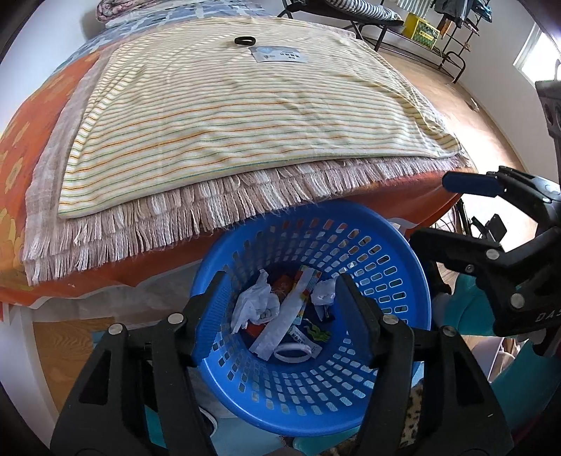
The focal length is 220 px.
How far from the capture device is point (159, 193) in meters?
0.141

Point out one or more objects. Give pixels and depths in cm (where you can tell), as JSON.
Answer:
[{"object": "white ring", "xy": [292, 353]}, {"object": "black ring", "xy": [244, 41]}, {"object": "pale blue packet", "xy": [278, 54], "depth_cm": 25.1}, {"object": "blue perforated basket", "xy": [392, 280], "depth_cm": 24.4}, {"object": "long wrapper", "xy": [290, 312], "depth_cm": 36.7}, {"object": "striped yellow blanket", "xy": [228, 116], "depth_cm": 17.8}]

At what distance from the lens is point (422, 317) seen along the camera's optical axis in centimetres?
18.9

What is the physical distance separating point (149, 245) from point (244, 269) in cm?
17.7

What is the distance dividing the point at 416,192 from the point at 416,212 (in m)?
0.145

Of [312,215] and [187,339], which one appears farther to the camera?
[312,215]

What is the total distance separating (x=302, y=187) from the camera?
16.5 centimetres

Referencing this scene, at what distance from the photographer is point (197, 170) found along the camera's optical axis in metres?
0.149

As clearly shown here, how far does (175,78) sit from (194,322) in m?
0.264

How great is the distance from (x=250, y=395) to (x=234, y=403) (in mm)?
42

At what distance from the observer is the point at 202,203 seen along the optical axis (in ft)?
0.474

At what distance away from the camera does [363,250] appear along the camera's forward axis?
0.274m

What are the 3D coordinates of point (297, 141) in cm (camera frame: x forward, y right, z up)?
(17.6, 1.4, 6.8)

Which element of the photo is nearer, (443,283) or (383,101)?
(383,101)

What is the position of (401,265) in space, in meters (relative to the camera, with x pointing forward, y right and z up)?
(0.226, 0.143, -0.052)

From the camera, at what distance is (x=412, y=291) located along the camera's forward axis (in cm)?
21.2

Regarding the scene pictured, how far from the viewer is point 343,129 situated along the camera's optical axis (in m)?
0.197

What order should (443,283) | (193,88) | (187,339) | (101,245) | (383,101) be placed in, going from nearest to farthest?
(187,339) → (101,245) → (193,88) → (383,101) → (443,283)
